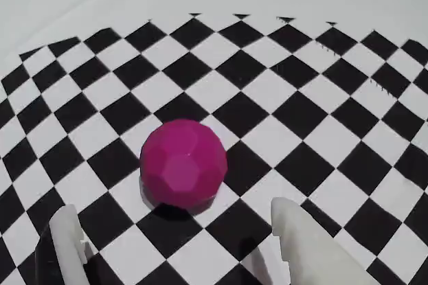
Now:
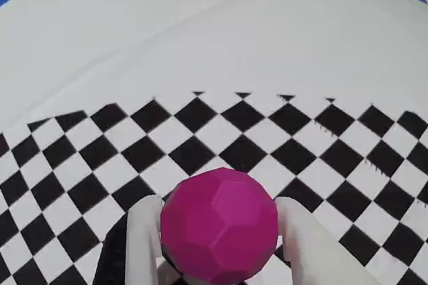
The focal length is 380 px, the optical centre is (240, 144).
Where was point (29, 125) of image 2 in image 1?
[21, 56]
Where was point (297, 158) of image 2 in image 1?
[299, 74]
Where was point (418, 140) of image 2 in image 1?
[424, 67]
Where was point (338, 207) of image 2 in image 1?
[344, 122]
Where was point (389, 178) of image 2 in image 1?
[397, 99]
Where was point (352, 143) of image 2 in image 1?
[356, 62]
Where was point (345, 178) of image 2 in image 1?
[349, 95]
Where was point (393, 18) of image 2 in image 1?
out of view
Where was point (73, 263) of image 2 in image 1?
[53, 185]
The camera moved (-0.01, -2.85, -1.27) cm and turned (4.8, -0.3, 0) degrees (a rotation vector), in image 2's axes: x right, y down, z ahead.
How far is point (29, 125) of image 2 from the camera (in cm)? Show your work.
In image 1: (21, 56)
Lens distortion: too large to triangulate
Depth ≈ 22.1 cm
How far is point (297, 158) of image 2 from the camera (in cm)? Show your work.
In image 1: (299, 74)
Lens distortion: small
Without the rotation = (299, 74) rotated by (-4.8, 0.3, 0) degrees = (300, 106)
Parallax in y = 106 − 158 = -52 px
Pixels from centre = 106 − 144 = -38 px
Depth = (focal length × move down − pixels from centre × move ahead) / parallax = (380 × (-2.85) − (-38) × (-1.27)) / (-52) = (-1083 − 48.26) / (-52) = -1131.26 / (-52) = 21.8 cm
